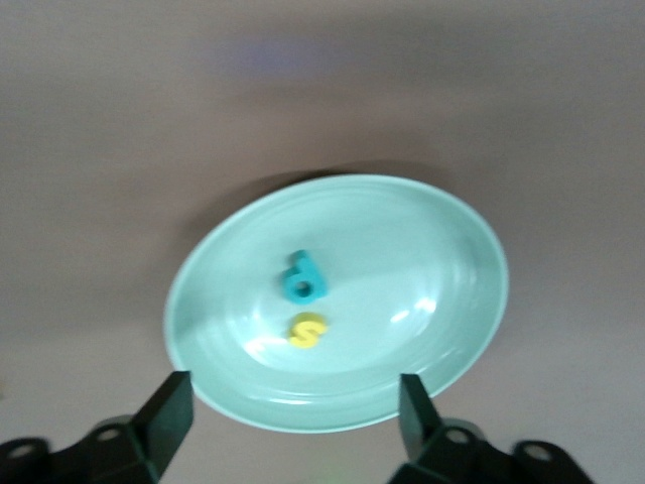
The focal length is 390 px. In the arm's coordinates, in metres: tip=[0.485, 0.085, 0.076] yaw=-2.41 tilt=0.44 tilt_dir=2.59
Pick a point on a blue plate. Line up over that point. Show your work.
Blue plate: pixel (410, 264)
Going straight down, the gripper lands at: (288, 287)
Error right in the image ≈ 0.074 m
Error up in the image ≈ 0.003 m
Image right, in the arm's axes = (cos(yaw), sin(yaw)) = (cos(-2.41), sin(-2.41)) = (-0.744, -0.668)
Image up, in the arm's axes = (-sin(yaw), cos(yaw)) = (0.668, -0.744)
Move = error right × image right + error up × image up = 0.074 × (-0.744, -0.668) + 0.003 × (0.668, -0.744) = (-0.053, -0.052) m
New position = tip + move = (0.485, 0.085) + (-0.053, -0.052) = (0.432, 0.033) m
Distance to move = √((-0.053)² + (-0.052)²) = 0.074 m
Lined up before moving (within 0.02 m)? 0.074 ≥ 0.02, so no
